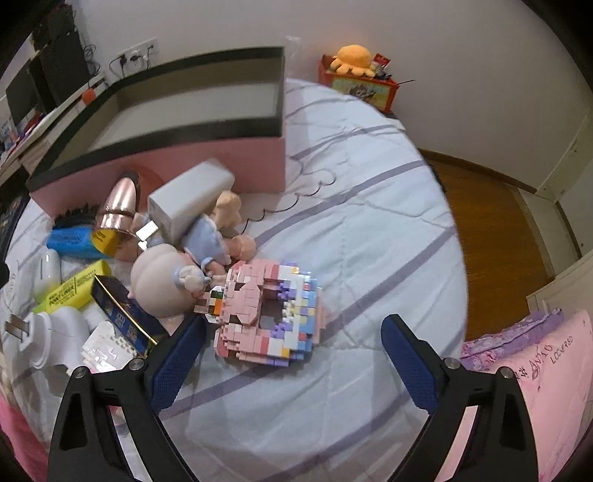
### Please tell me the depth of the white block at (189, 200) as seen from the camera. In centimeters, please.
10.7 centimeters

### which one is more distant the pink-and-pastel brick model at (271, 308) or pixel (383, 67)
Pixel (383, 67)

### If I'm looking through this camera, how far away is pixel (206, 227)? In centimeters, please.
11.3 centimeters

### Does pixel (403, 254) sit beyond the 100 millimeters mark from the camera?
Yes

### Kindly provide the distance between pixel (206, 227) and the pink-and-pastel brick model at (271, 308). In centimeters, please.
5.4 centimeters

